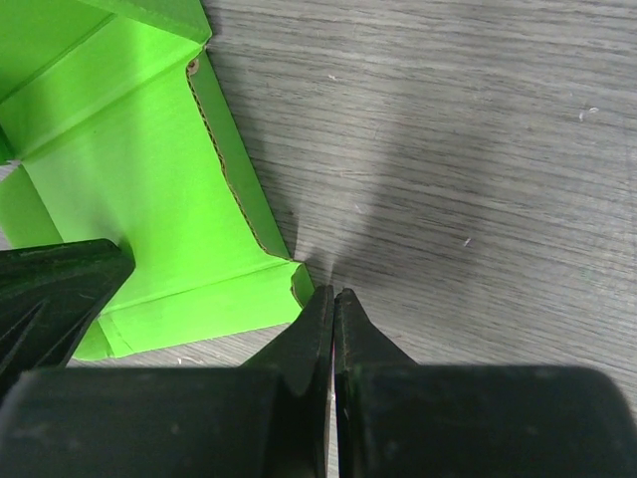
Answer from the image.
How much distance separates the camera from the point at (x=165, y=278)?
roughly 18.4 centimetres

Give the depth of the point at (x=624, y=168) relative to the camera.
roughly 10.9 centimetres

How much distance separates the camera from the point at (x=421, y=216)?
roughly 13.6 centimetres

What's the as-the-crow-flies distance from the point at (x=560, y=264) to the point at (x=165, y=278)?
roughly 14.9 centimetres

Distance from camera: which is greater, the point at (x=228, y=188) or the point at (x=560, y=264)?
the point at (x=228, y=188)

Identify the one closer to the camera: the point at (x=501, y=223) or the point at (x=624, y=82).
the point at (x=624, y=82)

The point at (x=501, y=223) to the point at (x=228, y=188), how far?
roughly 9.3 centimetres

